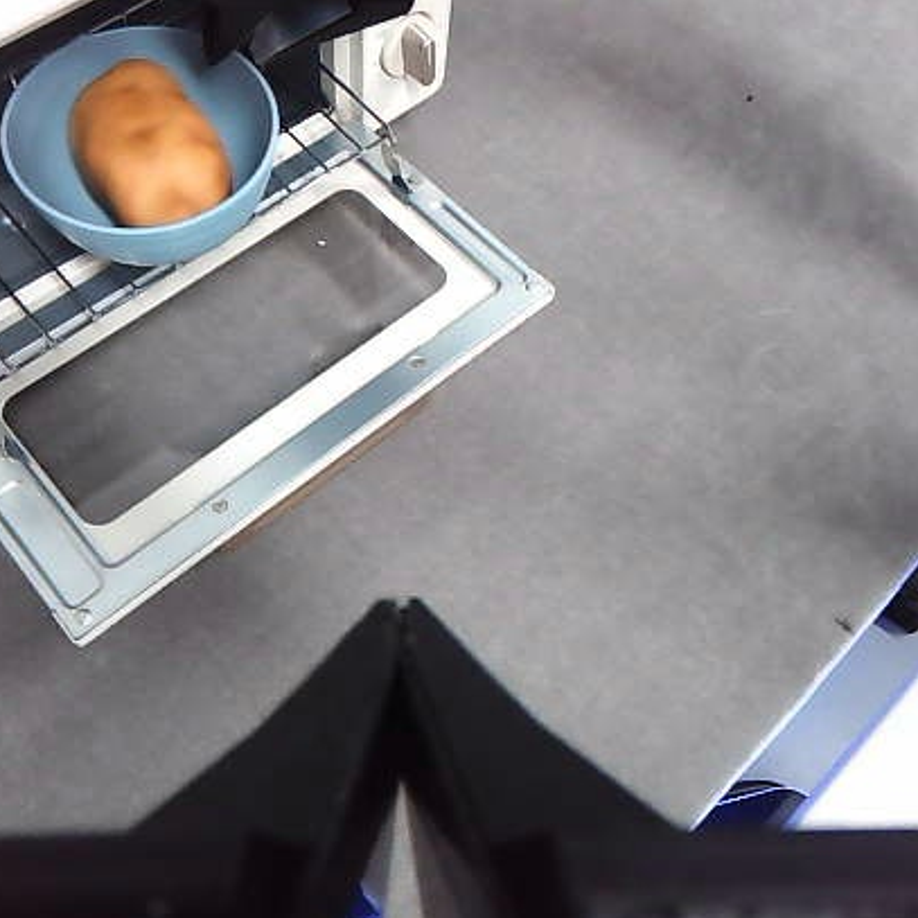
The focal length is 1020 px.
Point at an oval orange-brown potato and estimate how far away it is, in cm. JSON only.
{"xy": [147, 140], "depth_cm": 44.8}
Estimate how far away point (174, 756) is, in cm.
46.3
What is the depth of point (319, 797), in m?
0.083
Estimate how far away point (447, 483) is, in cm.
52.9
